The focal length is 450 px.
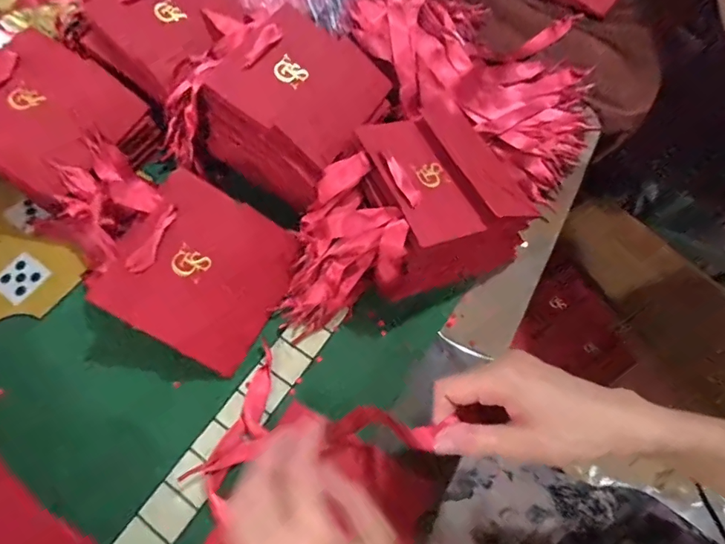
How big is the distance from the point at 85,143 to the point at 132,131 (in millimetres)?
51

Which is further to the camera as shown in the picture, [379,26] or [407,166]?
[379,26]

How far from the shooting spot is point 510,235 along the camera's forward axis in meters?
0.41

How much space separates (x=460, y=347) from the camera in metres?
0.44

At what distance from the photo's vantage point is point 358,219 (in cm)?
39.4

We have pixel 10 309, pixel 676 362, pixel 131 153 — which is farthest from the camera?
pixel 676 362

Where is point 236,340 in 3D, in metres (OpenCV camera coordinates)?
(-0.117, 0.064, 0.418)

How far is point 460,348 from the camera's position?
436 millimetres

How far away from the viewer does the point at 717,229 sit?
3.179 feet

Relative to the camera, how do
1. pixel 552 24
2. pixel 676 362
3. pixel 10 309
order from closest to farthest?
1. pixel 10 309
2. pixel 552 24
3. pixel 676 362

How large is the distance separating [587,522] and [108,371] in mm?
503

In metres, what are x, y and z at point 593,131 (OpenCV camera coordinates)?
(0.263, -0.160, 0.515)

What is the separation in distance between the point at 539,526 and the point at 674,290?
0.54m

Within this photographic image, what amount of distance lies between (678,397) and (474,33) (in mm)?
758

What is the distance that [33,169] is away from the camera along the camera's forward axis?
1.440 ft

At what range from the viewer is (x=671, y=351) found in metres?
0.82

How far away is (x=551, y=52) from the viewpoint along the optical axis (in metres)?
0.65

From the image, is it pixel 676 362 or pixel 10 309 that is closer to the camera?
pixel 10 309

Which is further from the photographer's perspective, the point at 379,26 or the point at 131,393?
the point at 379,26

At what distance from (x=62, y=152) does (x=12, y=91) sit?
7.7 centimetres

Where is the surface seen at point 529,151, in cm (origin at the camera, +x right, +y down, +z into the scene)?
(18.4, -13.3, 49.8)

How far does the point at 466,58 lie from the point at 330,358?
0.36m

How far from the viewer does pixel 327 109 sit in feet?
1.53
